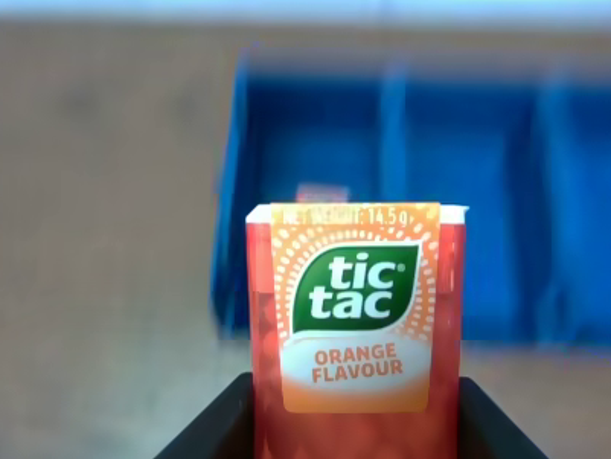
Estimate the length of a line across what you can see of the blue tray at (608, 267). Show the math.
True size ≈ 16.4 cm
Opposite edges: (483, 339), (492, 81)
Size in the image = sqrt((492 - 483)^2 + (339 - 81)^2) = 258 px
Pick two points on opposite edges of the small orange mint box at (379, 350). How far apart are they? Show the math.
True size ≈ 3.3 cm
Opposite edges: (252, 350), (459, 350)
Size in the image = 459 - 252 = 207 px
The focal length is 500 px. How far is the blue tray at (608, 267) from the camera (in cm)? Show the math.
Distance from the camera = focal length * true size / size in the image = 500 * 16.4 / 258 = 31.8 cm
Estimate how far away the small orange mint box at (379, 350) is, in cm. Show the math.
Distance from the camera = focal length * true size / size in the image = 500 * 3.3 / 207 = 8.0 cm
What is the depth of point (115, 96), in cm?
39.3
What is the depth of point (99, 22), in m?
0.418
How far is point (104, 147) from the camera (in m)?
0.376
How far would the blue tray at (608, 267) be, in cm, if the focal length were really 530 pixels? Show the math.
Distance from the camera = focal length * true size / size in the image = 530 * 16.4 / 258 = 33.7 cm
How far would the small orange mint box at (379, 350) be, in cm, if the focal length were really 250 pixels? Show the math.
Distance from the camera = focal length * true size / size in the image = 250 * 3.3 / 207 = 4.0 cm
